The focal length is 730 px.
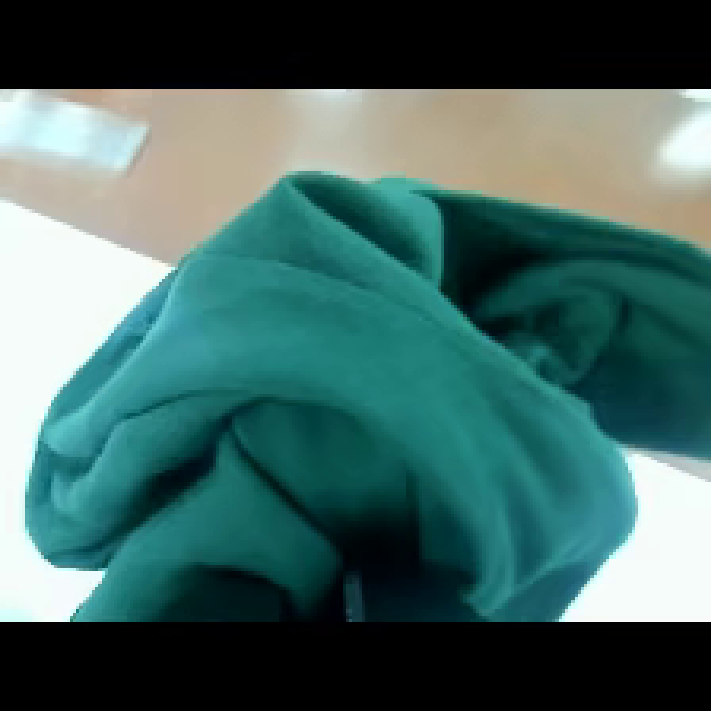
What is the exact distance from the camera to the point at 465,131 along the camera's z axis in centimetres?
63.6

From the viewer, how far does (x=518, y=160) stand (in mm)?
625

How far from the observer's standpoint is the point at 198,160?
2.154ft
